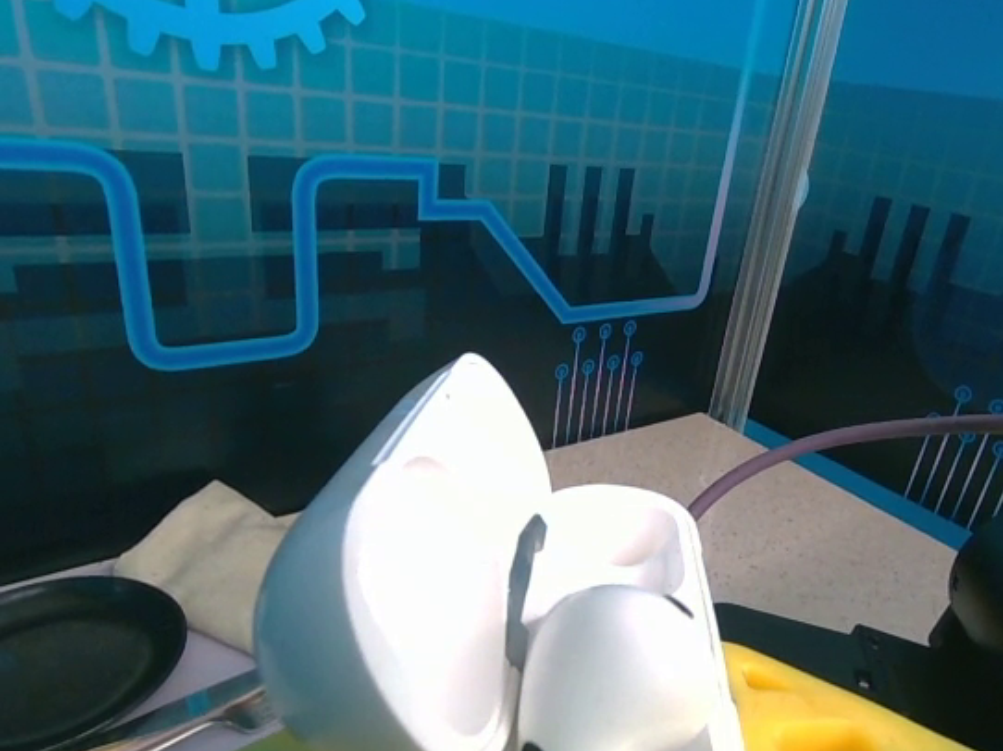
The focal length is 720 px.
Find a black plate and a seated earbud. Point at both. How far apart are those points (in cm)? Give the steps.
Black plate: at (93, 644), depth: about 44.2 cm
Seated earbud: at (619, 676), depth: about 6.4 cm
Offset across the image: about 33.2 cm
Depth offset = 44.2 - 6.4 = 37.8 cm
Distance = sqrt(offset across the image^2 + depth offset^2) = sqrt(33.2^2 + 37.8^2) = 50.3 cm
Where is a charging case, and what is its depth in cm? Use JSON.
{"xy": [383, 616], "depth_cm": 5.8}
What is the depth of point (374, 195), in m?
0.56
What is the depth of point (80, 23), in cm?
41.3
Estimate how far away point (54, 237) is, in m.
0.44
